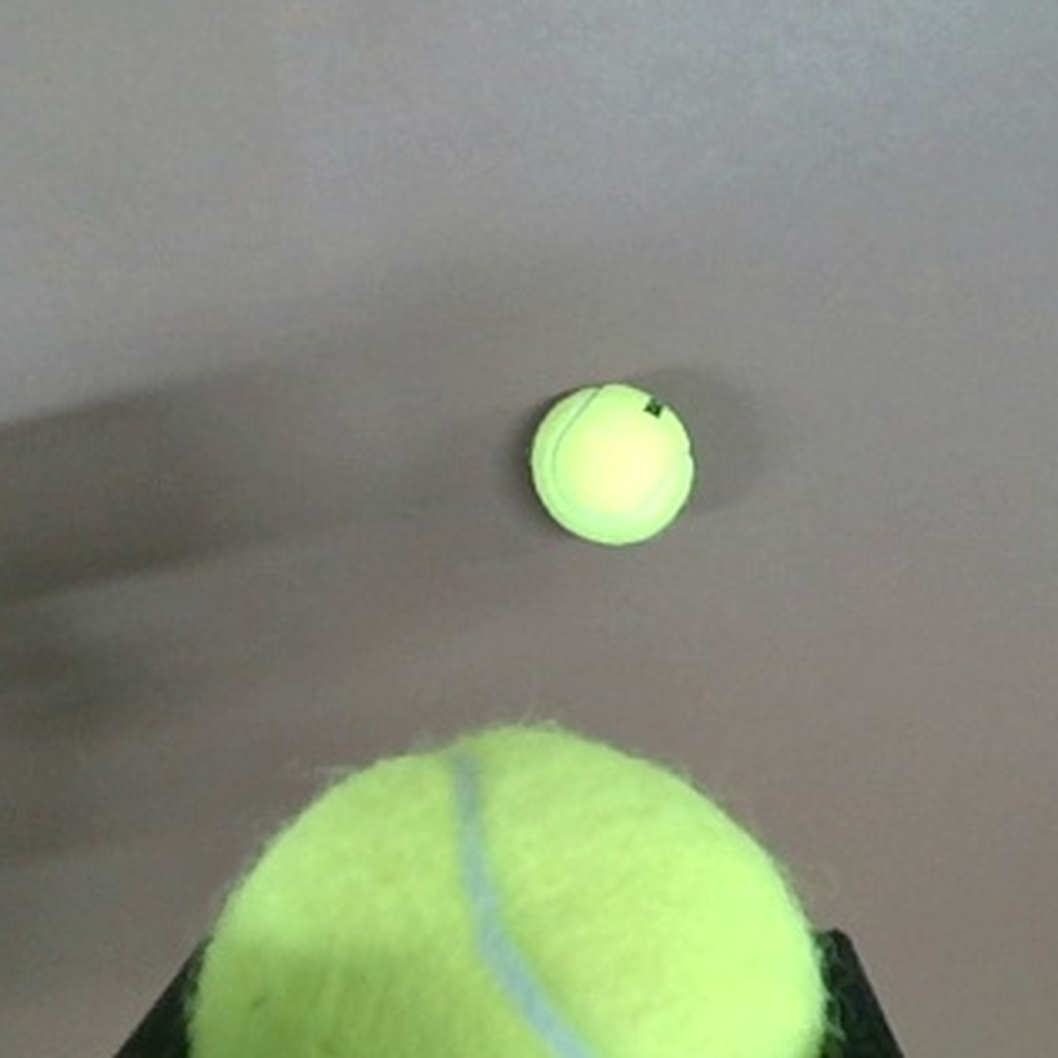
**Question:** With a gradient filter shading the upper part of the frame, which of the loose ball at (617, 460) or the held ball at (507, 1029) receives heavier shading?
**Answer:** the loose ball

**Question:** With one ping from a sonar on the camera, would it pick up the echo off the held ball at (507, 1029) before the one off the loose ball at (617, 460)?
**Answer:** yes

